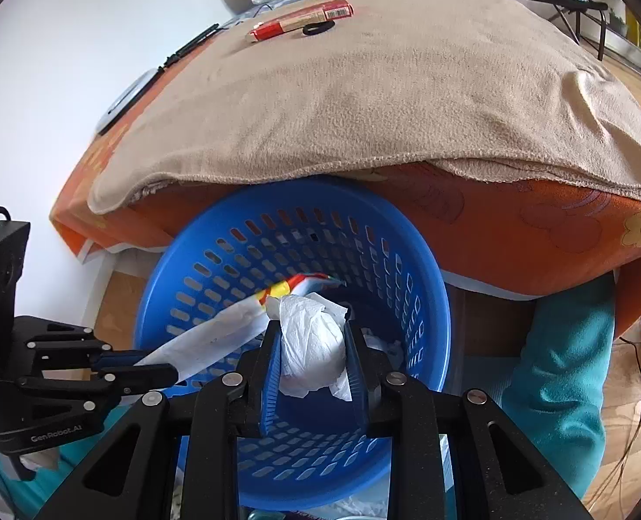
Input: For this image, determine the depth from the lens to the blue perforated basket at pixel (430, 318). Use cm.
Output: About 13.6 cm.
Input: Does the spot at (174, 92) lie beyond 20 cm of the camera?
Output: Yes.
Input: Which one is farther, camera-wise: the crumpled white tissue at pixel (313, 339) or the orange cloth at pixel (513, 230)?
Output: The orange cloth.
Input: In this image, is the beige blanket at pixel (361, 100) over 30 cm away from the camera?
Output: No.
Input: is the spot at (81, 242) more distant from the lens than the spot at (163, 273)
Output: Yes.
